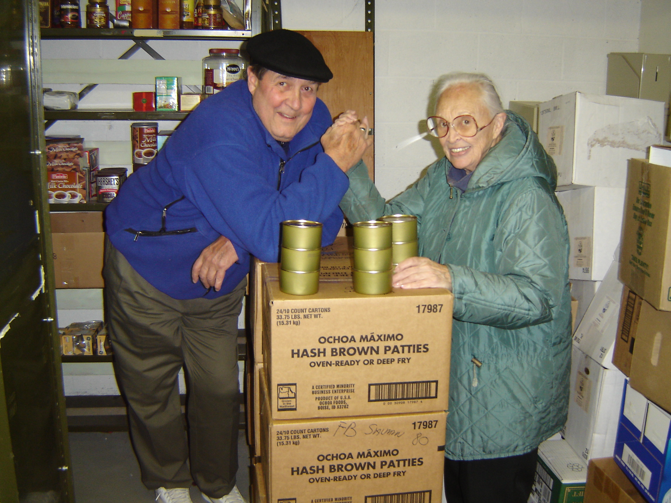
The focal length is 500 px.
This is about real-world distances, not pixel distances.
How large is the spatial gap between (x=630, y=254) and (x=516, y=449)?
0.70 metres

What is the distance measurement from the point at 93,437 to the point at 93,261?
994mm

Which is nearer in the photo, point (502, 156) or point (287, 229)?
point (287, 229)

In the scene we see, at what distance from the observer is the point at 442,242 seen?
1373 millimetres

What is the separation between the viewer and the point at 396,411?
1059 millimetres

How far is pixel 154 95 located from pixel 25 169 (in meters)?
1.06

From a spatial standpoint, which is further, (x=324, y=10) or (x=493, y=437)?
(x=324, y=10)

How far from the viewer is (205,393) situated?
75.4 inches

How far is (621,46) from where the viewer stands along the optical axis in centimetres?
264

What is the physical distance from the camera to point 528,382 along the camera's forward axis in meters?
1.26

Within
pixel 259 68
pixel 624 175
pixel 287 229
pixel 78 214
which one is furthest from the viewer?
pixel 78 214

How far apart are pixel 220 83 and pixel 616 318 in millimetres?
1877

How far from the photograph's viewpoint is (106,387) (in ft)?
9.39

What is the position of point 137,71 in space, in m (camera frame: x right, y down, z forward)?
(-0.99, -0.91, 2.49)

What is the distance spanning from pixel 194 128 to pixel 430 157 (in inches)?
61.5

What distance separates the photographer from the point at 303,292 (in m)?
1.00

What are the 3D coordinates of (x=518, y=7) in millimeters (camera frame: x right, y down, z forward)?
(953, -1268, 2574)

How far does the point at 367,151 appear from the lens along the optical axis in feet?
8.35

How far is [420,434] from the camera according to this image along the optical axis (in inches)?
42.6

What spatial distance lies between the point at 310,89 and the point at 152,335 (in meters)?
1.02

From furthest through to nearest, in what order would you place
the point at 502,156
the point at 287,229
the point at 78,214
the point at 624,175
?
the point at 78,214 > the point at 624,175 > the point at 502,156 > the point at 287,229

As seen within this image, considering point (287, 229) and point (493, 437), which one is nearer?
point (287, 229)

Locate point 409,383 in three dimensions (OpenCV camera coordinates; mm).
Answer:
(156, 279, 1050)
